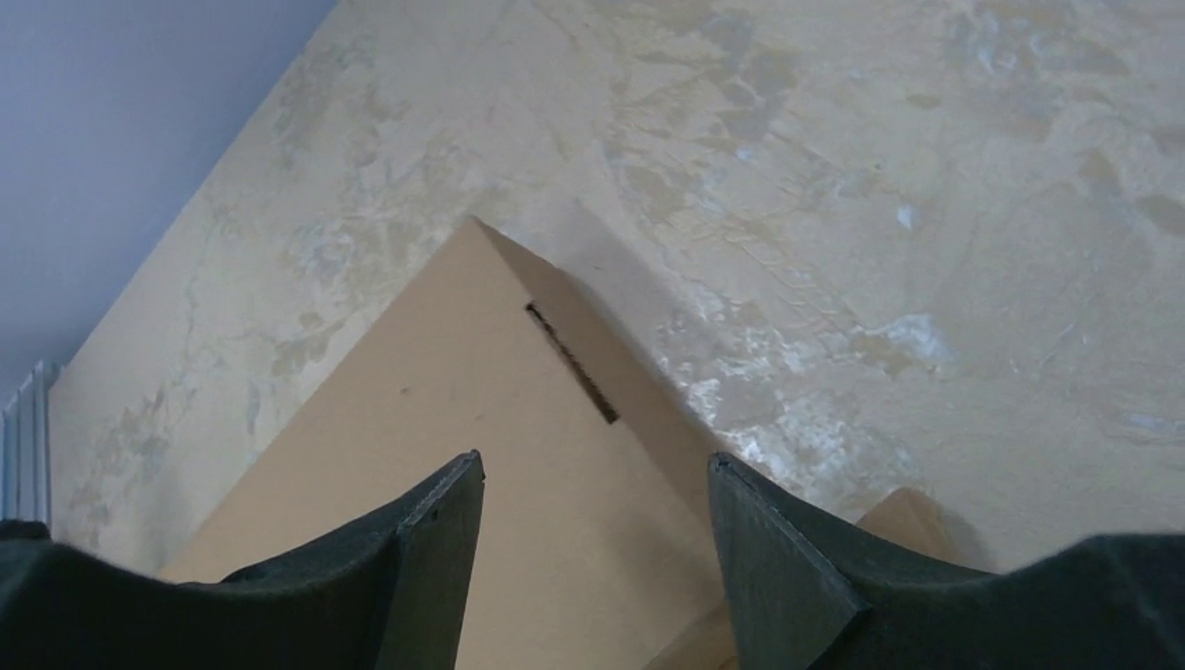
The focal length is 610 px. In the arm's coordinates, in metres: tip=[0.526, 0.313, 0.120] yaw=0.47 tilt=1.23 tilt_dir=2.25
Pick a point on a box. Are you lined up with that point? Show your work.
Box: at (486, 369)
Spot straight below the gripper: (656, 470)
Offset right in the picture ≈ -0.066 m
Offset up in the picture ≈ 0.042 m
Picture right, in the arm's axes = (cos(yaw), sin(yaw)) = (cos(0.47), sin(0.47)) = (0.892, 0.453)
Picture up, in the arm's axes = (-sin(yaw), cos(yaw)) = (-0.453, 0.892)
Move = offset right × picture right + offset up × picture up = -0.066 × (0.892, 0.453) + 0.042 × (-0.453, 0.892) = (-0.078, 0.008) m
Goal = tip + move = (0.526, 0.313) + (-0.078, 0.008) = (0.448, 0.321) m
Distance to move = √((-0.078)² + 0.008²) = 0.078 m
Lined up (within 0.02 m)? 0.078 ≥ 0.02, so no
